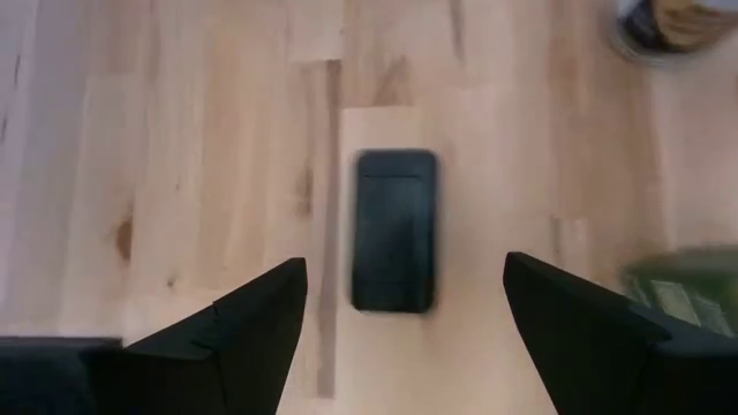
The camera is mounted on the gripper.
With the point at (503, 256) set to zero depth, the point at (193, 45) sits at 4.0 centimeters.
Seen from the camera, the point at (128, 261) lies at a depth of 22.9 centimeters.
As far as I can tell, the point at (22, 251) is 24.0 centimeters from the camera.
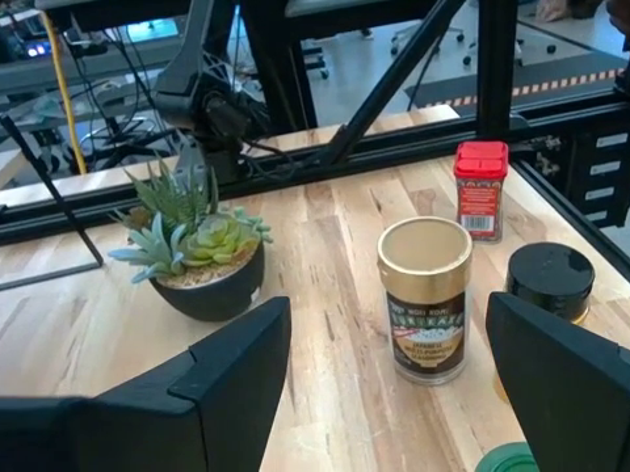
With the point at (41, 214) set to zero depth, the point at (137, 100) sits at 134.0 centimeters.
Seen from the camera, the point at (247, 151) lies at a depth of 65.5 centimeters.
As far as I can tell, the point at (36, 101) is 217.0 centimeters from the camera.
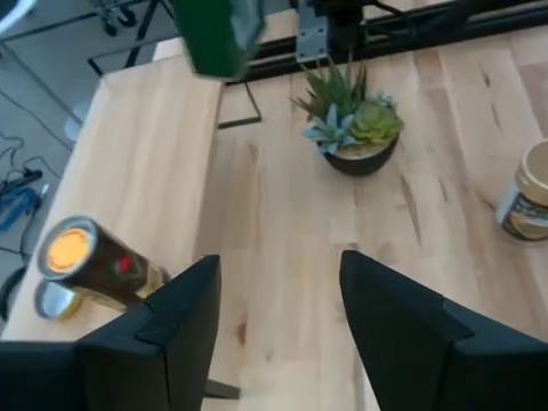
Seen from the camera, the point at (228, 109) lies at a depth of 63.6 centimeters.
As far as I can tell, the point at (136, 131) is 44.1 centimeters from the camera.
